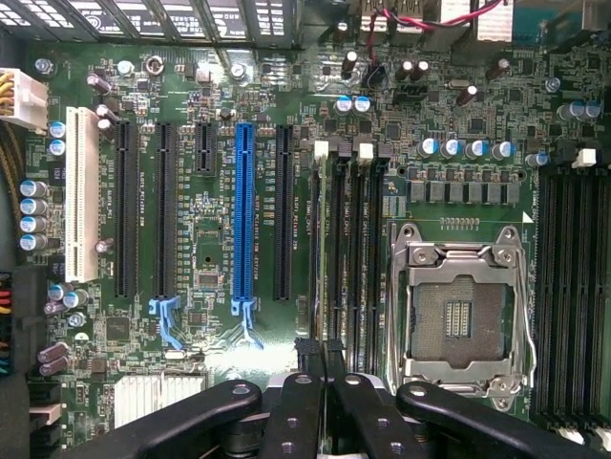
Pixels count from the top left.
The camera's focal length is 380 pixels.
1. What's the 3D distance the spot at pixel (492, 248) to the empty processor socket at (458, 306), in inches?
roughly 1.4 in
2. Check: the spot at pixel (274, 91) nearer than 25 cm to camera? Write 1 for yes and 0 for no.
1
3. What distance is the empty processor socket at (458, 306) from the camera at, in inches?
roughly 8.0 in
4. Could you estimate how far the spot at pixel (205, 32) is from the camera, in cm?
roughly 18.5 cm
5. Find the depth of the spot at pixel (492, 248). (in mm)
roughly 201 mm
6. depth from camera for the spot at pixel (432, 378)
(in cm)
roughly 20.1 cm
